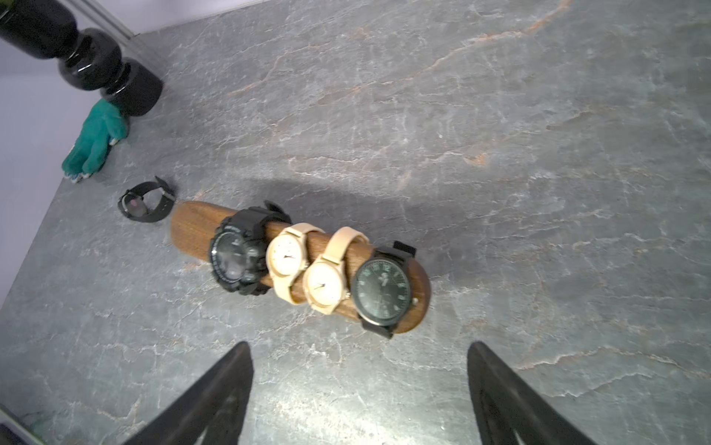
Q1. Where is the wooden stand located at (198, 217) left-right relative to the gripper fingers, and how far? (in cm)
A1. Left: 15.3 cm.

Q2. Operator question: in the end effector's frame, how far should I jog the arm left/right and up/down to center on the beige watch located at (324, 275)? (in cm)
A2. Left: 2.4 cm, then down: 2.5 cm.

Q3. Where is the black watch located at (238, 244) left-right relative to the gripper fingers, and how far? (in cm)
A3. Left: 9.4 cm.

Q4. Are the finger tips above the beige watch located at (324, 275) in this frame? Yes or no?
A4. No.

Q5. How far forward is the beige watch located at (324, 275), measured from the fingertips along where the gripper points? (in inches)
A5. Approximately 3.0 in.

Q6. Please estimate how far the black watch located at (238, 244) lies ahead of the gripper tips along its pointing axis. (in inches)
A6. Approximately 4.0 in.

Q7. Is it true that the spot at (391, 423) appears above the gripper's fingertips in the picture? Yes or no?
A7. No.

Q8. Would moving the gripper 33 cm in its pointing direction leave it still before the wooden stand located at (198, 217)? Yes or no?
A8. No.

